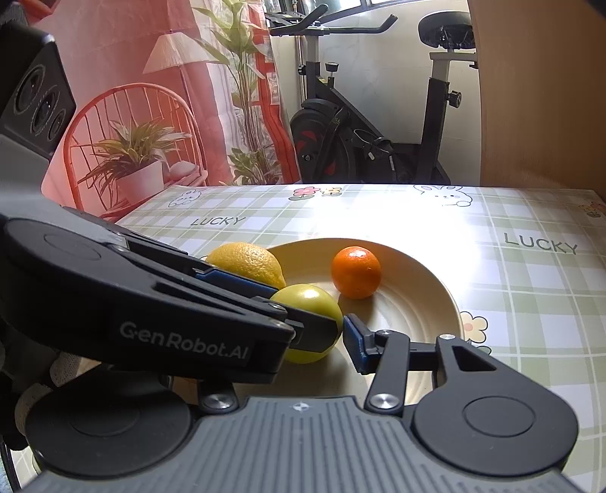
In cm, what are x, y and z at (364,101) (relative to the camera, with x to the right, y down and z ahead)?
(30.5, -71.0, 119.7)

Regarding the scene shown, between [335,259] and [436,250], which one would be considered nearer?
[335,259]

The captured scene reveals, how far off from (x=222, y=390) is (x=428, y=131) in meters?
0.910

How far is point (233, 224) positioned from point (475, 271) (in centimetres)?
28.7

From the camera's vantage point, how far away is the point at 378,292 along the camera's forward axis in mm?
197

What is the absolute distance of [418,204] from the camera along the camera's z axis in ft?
1.020

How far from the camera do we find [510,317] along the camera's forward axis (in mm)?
153

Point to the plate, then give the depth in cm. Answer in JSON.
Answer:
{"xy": [416, 303], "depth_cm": 17.2}

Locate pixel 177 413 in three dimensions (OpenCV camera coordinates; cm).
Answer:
(-2.6, 3.5, 4.9)

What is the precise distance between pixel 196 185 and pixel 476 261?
2.471 feet

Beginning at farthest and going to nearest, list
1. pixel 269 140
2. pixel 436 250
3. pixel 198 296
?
1. pixel 269 140
2. pixel 436 250
3. pixel 198 296

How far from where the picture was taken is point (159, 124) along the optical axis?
2.134 feet

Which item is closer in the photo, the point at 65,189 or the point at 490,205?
the point at 490,205

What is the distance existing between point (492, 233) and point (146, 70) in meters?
0.841

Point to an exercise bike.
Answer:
(376, 135)

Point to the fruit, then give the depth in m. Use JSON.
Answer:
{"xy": [307, 296], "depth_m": 0.134}

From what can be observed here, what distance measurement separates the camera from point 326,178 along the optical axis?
1.242m

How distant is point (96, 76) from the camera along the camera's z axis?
1.566 feet

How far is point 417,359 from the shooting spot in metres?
0.086

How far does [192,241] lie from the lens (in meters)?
0.350
